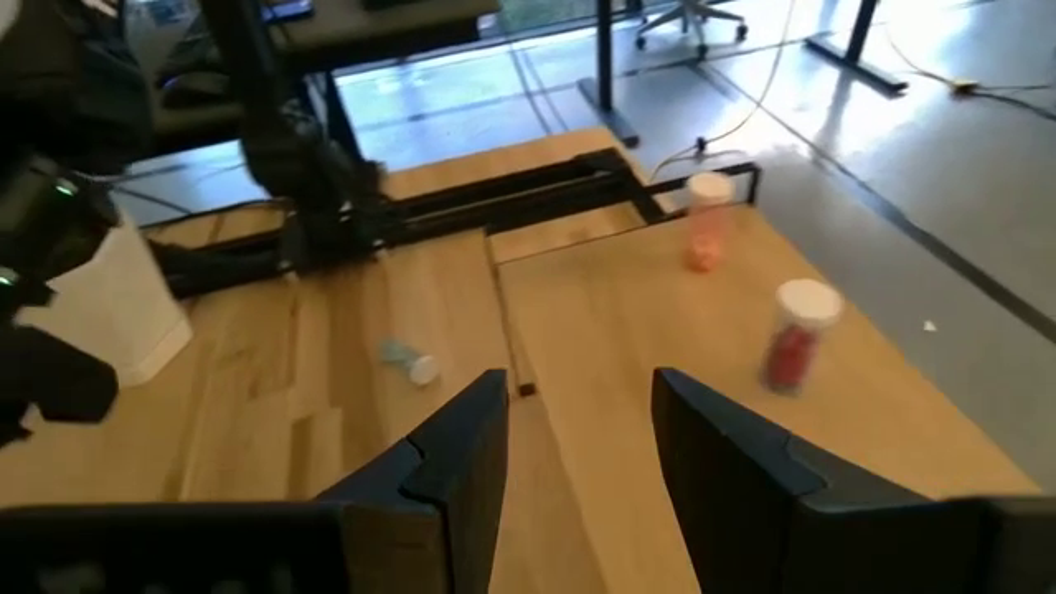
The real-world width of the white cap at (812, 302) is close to 3 centimetres.
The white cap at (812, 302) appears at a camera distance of 24 centimetres.
